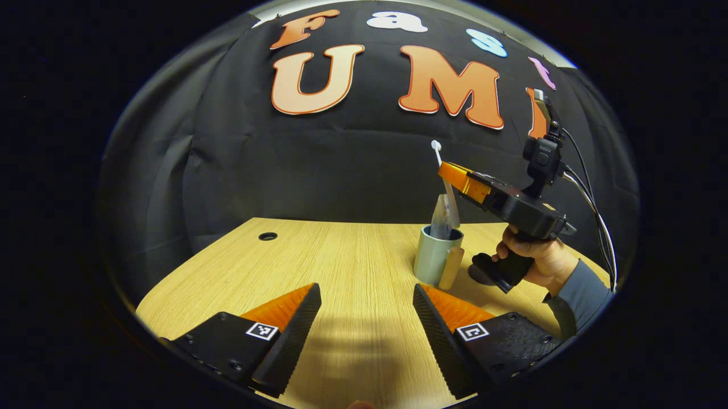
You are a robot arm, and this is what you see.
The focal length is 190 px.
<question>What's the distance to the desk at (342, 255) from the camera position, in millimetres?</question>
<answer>400 mm</answer>
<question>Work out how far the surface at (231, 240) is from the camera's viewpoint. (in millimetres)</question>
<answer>438 mm</answer>
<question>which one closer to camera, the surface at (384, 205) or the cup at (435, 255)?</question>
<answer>The cup at (435, 255)</answer>
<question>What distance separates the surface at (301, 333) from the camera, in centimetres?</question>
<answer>8.5 cm</answer>
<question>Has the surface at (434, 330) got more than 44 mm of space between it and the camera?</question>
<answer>Yes</answer>
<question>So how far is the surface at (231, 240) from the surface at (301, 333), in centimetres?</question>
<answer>50.7 cm</answer>
